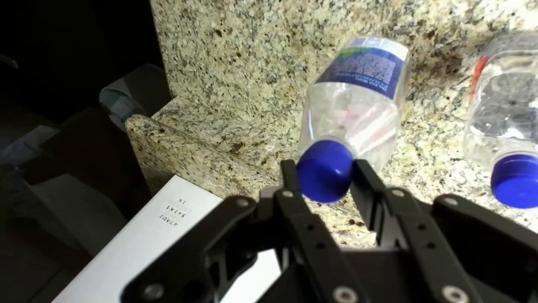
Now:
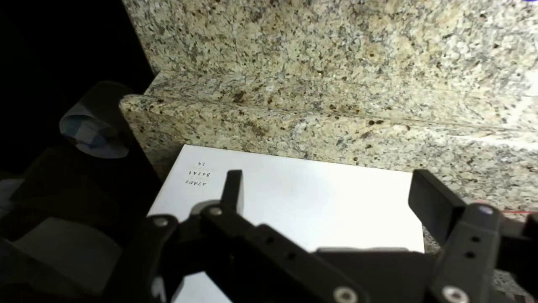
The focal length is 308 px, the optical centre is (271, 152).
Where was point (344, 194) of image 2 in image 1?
hidden
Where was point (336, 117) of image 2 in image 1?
[319, 203]
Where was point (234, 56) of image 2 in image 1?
[245, 106]
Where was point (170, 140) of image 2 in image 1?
[163, 166]
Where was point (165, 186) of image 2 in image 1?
[140, 214]
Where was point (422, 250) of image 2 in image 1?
out of view
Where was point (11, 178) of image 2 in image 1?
[49, 125]
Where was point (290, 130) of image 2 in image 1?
hidden
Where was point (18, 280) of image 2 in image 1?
[29, 216]
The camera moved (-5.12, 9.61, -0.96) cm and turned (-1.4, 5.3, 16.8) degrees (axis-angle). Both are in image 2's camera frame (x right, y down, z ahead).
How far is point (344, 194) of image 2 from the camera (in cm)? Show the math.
Same point in image 1: hidden, so can't triangulate
Estimated depth ≈ 46.0 cm
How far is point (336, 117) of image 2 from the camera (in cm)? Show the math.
Same point in image 1: (319, 203)
Lens distortion: small
With the camera's turn undone = (319, 203) rotated by (1.4, -5.3, -16.8) degrees = (302, 183)
Shift in y = 183 − 117 = 66 px
Pixels from centre = 183 − 152 = 31 px
Depth = (focal length × move down − pixels from centre × move ahead) ÷ shift = (308 × 9.61 − 31 × (-0.96)) ÷ 66 = (2959.88 − (-29.76)) ÷ 66 = 2989.64 ÷ 66 = 45.3 cm
